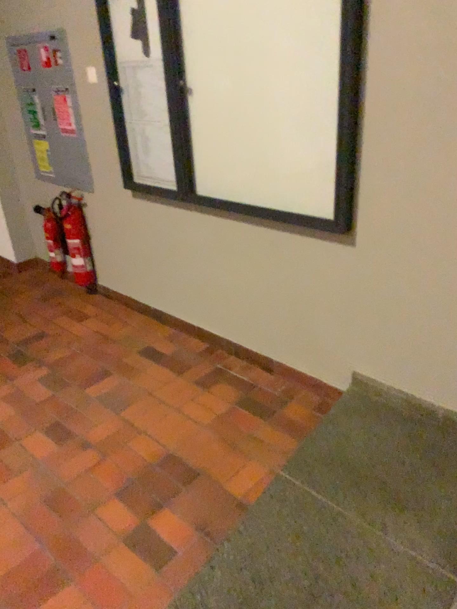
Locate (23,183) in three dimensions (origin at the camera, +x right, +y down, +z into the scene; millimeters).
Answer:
(-1628, -917, 3994)

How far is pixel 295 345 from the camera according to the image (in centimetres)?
249

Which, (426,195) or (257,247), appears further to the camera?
(257,247)

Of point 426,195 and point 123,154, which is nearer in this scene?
point 426,195

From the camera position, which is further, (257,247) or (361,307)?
(257,247)

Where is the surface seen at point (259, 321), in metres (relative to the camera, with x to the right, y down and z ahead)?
(0.17, 0.12, 2.62)

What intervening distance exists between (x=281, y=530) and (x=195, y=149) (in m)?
1.76

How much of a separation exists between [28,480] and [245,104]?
6.07 ft

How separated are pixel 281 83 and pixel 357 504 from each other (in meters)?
1.61

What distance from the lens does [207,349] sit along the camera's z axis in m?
2.94

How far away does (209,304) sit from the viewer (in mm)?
2873

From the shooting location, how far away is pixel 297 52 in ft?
6.27

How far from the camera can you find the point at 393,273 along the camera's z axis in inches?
77.5

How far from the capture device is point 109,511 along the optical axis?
1917 mm

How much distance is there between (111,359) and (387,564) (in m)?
1.89

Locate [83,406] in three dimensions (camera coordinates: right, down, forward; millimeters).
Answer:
(-728, 550, 2523)

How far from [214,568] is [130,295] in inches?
86.6

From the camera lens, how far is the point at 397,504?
1.68 meters

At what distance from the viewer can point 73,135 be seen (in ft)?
10.7

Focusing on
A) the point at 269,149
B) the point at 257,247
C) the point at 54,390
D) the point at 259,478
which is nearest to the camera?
the point at 259,478

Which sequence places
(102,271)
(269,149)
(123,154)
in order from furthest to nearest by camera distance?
(102,271) > (123,154) > (269,149)

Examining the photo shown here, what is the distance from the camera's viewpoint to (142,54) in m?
2.50

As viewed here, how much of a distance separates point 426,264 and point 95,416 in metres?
1.66
